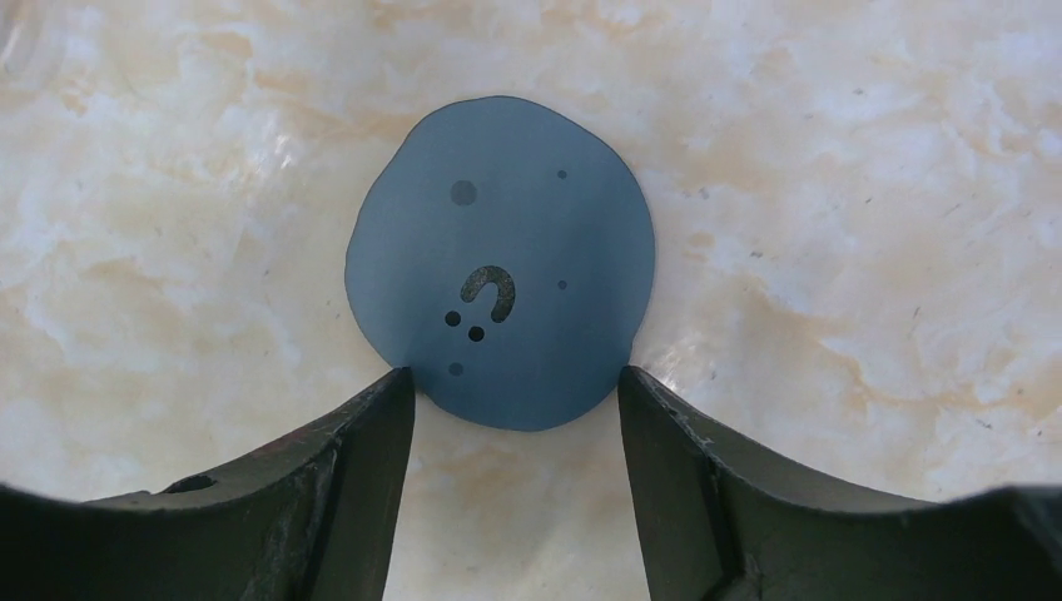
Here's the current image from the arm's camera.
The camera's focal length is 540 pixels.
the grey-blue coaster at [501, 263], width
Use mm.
82mm
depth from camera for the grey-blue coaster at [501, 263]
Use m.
0.147m
